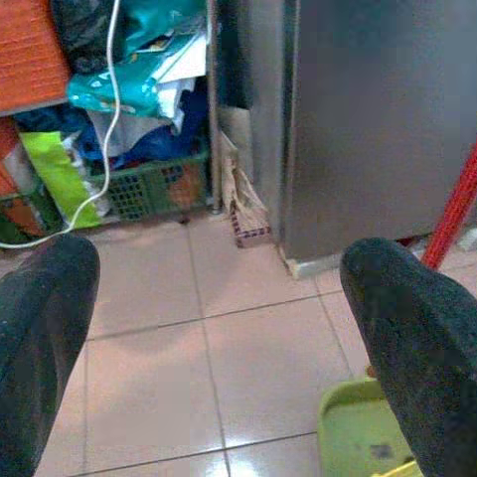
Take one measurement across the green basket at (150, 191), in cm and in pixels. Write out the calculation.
Actual size ≈ 25.3 cm
Edges: (112, 204), (205, 173)
Size in the image = √((205 − 112)² + (204 − 173)²) = 98 px
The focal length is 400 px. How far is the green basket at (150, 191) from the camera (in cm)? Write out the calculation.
Distance from the camera = focal length × actual size / size in the image = 400 × 25.3 / 98 = 103.3 cm
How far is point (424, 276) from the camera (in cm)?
7.7
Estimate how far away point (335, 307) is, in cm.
94.0
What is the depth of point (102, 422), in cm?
87.4
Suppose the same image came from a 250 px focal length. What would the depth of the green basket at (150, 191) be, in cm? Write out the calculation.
Distance from the camera = focal length × actual size / size in the image = 250 × 25.3 / 98 = 64.5 cm
